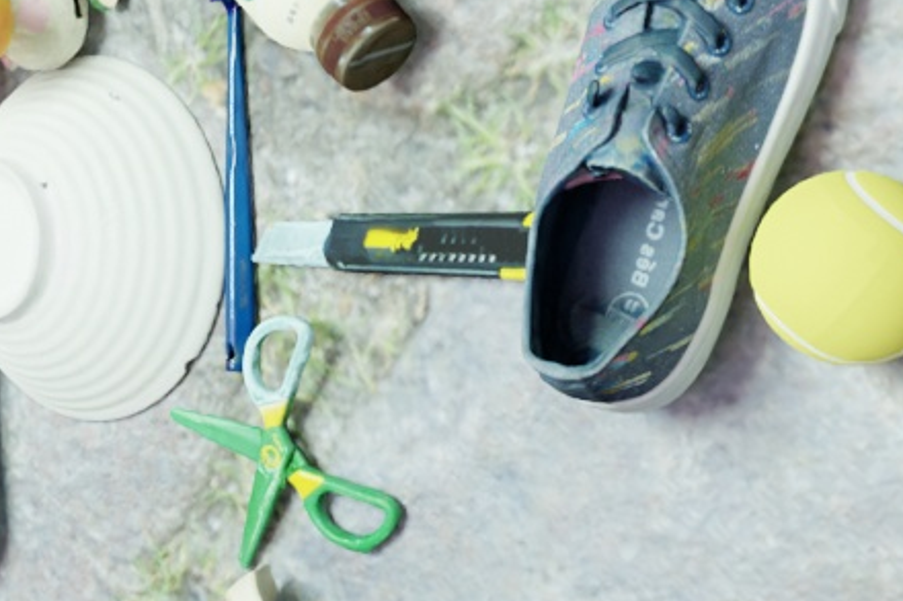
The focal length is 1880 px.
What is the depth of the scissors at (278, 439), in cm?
81.6
